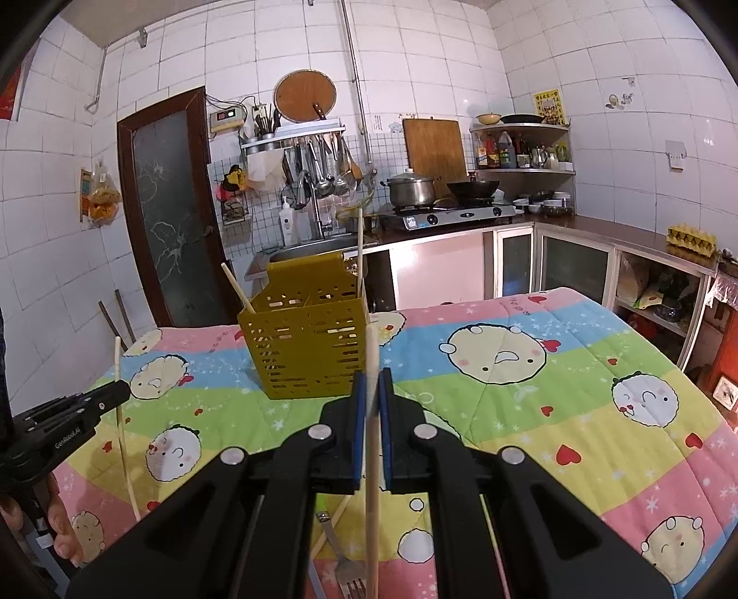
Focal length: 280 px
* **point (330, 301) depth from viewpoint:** 38 centimeters
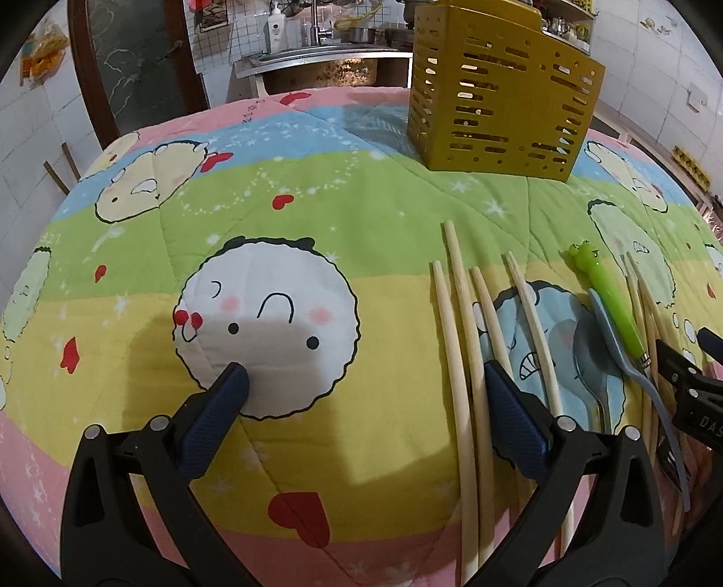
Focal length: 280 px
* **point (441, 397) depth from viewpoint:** 10 centimeters
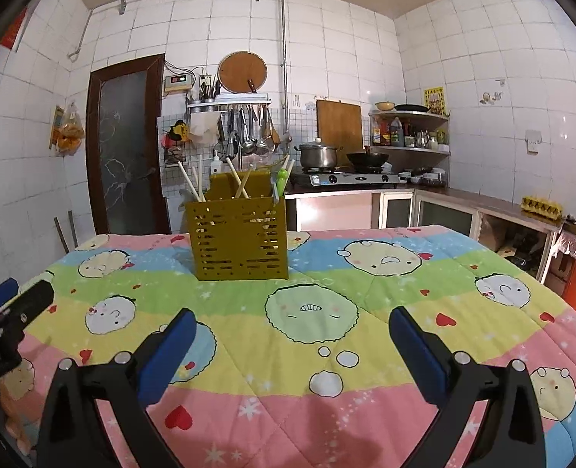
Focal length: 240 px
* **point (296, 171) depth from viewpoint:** 162 centimeters
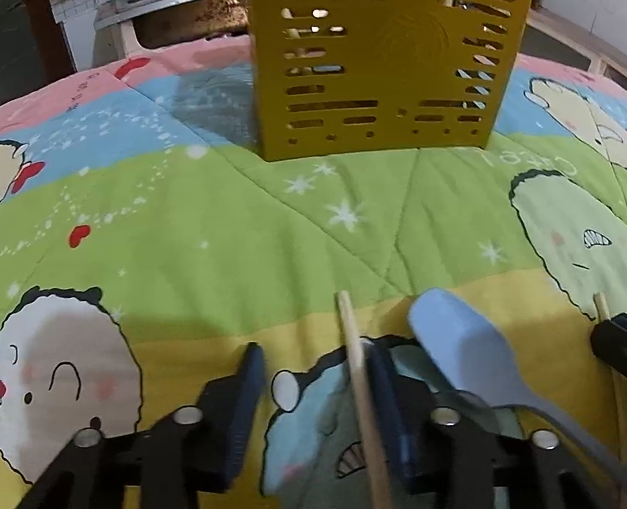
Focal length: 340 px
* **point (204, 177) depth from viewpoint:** 17 centimeters
